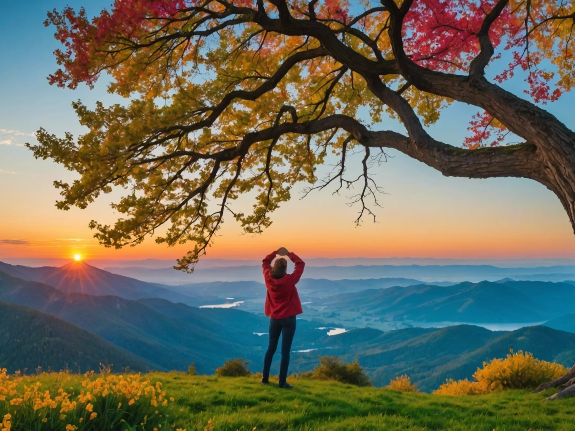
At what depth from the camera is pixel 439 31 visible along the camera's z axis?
11.2 meters

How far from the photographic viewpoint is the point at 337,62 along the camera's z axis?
1268 cm

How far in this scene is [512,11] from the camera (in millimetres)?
11525

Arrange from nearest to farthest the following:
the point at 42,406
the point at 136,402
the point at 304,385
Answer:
the point at 42,406, the point at 136,402, the point at 304,385

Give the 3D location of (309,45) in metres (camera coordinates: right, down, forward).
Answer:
(0.68, -5.15, 12.23)

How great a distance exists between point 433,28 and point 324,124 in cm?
407

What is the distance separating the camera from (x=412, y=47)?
12.0 meters

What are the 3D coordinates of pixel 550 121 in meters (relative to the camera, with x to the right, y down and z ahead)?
(4.55, -1.63, 6.83)

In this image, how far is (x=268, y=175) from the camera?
11968 mm

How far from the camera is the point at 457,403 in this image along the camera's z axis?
667 centimetres

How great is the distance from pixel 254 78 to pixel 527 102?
20.2ft

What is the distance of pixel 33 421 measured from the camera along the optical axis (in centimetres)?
362

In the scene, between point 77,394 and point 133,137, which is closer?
point 77,394

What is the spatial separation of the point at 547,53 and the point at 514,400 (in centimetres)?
1044

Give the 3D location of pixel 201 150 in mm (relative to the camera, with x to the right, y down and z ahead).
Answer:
(-2280, -1732, 10863)

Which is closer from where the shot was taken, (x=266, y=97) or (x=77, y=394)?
(x=77, y=394)

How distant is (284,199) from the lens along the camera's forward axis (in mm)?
11840

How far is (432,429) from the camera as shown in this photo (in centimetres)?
508

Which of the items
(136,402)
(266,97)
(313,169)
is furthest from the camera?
(313,169)

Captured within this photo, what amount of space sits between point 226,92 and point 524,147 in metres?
6.58

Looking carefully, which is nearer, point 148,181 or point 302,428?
point 302,428

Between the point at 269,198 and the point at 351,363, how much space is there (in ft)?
17.9

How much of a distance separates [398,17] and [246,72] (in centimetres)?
407
